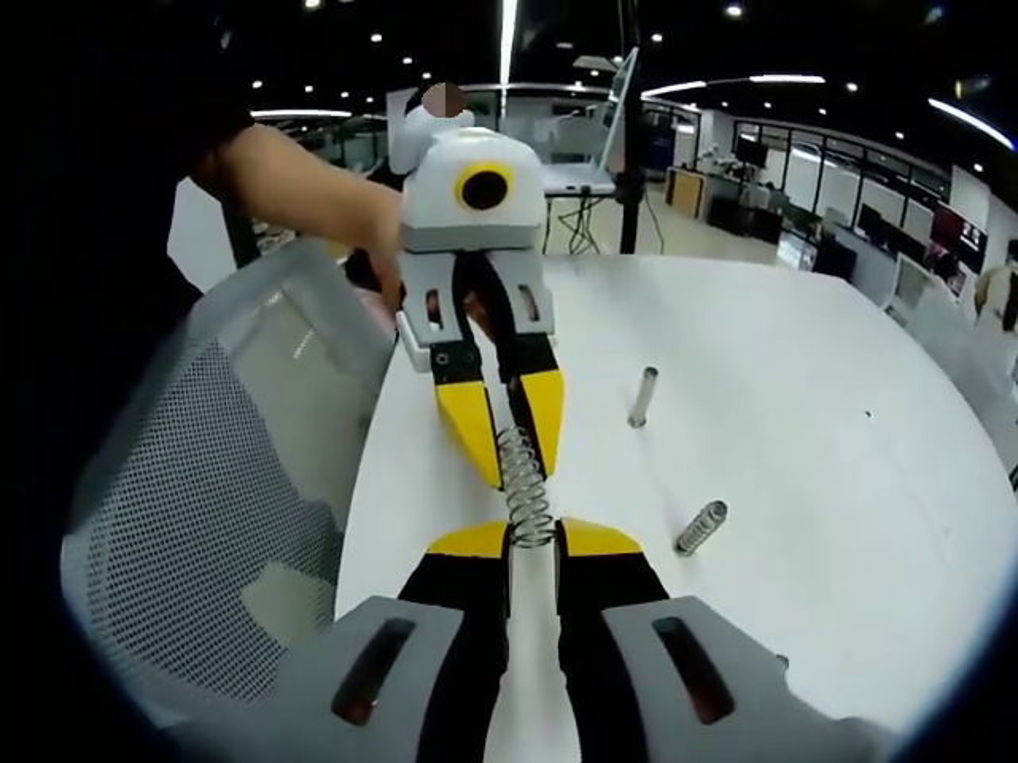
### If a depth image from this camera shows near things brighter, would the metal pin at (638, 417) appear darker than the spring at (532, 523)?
Yes.

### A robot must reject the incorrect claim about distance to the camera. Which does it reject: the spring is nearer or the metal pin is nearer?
The metal pin is nearer.

